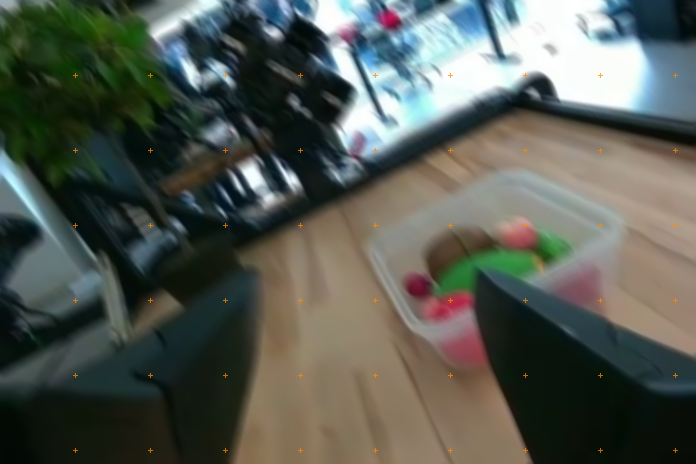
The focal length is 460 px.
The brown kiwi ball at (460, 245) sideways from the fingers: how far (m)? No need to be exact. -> 0.10 m right
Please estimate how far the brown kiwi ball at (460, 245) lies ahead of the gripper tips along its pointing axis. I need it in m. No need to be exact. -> 0.28 m
